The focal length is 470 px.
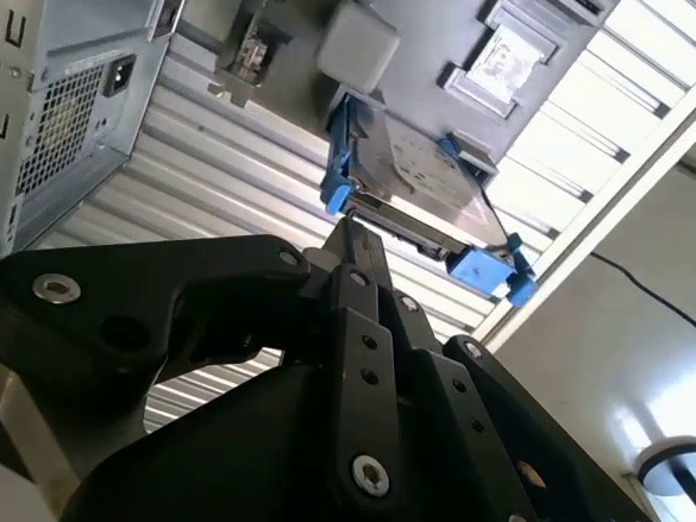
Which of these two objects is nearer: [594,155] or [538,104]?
[538,104]

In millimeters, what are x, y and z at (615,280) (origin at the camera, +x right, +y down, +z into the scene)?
(797, 57, 1408)

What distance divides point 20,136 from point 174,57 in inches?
6.73

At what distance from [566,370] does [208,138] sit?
1.597m

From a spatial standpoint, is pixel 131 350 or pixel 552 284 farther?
pixel 552 284

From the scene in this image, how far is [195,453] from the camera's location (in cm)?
6.2

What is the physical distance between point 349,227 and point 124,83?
0.240 m

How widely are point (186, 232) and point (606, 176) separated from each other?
34.7cm

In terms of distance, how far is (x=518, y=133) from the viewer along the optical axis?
1.149ft

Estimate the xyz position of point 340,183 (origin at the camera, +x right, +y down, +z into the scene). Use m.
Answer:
(-0.003, -0.033, 0.203)

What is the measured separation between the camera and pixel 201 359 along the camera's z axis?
0.097 metres

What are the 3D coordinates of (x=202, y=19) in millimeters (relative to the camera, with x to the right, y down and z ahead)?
(-98, -163, 311)

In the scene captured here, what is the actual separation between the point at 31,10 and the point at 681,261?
156.6cm

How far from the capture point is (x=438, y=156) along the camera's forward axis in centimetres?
31.5

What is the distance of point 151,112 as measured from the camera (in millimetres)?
342

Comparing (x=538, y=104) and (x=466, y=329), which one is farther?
(x=466, y=329)

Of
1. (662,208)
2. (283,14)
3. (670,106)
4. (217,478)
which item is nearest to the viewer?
(217,478)

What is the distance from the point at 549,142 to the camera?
36.2 centimetres

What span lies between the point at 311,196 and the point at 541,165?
18.5 centimetres

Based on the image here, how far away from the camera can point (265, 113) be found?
345mm

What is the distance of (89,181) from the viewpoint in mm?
300

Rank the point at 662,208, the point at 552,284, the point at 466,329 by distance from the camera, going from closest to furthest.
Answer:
the point at 552,284 → the point at 466,329 → the point at 662,208

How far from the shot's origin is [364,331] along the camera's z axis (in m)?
0.093
